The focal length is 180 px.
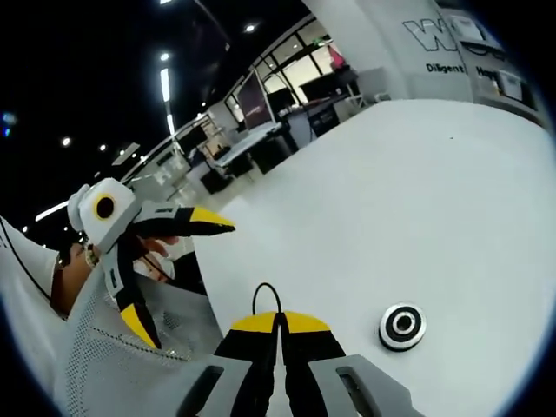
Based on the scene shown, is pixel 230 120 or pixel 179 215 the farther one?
pixel 230 120

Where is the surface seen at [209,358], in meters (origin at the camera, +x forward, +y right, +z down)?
(0.050, -0.026, 0.050)

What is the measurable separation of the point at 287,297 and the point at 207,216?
129 mm

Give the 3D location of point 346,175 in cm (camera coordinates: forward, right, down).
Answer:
(35.0, 13.5, -9.6)

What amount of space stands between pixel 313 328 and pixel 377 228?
0.588 ft

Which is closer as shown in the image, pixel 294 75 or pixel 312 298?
pixel 312 298

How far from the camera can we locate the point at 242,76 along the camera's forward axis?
3.353 m

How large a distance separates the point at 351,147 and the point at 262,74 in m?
4.347

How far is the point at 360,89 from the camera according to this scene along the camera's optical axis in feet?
5.446

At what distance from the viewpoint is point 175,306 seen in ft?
0.756

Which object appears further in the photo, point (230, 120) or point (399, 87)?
point (230, 120)

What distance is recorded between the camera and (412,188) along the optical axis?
229mm

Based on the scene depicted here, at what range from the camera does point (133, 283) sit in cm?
13.9

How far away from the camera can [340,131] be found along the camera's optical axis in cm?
59.7

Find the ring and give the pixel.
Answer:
[266, 298]

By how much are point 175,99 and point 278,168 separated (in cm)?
427.1

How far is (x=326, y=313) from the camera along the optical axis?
6.55 inches

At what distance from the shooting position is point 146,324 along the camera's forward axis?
0.110 metres
